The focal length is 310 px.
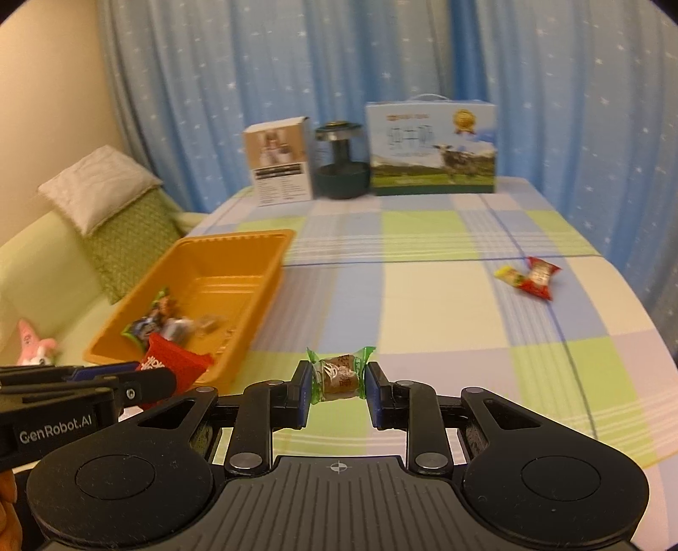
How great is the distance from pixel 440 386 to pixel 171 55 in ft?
4.864

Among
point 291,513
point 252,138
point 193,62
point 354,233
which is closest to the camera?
point 291,513

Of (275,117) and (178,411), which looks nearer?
(178,411)

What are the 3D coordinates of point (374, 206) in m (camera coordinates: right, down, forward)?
(0.075, -0.177, 0.629)

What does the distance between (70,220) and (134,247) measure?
1.068 feet

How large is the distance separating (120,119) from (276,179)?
126.7 centimetres

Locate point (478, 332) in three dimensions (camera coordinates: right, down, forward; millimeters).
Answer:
(159, 43, 332)

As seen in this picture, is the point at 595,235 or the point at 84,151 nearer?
the point at 595,235

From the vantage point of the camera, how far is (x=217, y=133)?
1.117 meters

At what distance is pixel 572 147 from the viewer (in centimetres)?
60.8

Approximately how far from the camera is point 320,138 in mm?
611

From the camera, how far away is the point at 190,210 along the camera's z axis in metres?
1.427

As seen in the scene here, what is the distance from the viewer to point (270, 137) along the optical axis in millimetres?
618

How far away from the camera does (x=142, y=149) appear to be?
1.238 m

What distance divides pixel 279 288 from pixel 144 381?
31.7 cm

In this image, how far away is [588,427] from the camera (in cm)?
20.8

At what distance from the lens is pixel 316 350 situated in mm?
348

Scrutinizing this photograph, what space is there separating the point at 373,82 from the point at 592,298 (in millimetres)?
823

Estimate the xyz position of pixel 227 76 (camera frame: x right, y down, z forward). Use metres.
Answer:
(-0.389, -0.771, 0.888)

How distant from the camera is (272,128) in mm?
606

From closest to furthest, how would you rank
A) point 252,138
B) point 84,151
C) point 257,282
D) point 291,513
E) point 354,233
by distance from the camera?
point 291,513 → point 257,282 → point 354,233 → point 252,138 → point 84,151

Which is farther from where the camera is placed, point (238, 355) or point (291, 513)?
point (238, 355)

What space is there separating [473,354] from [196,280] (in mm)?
429
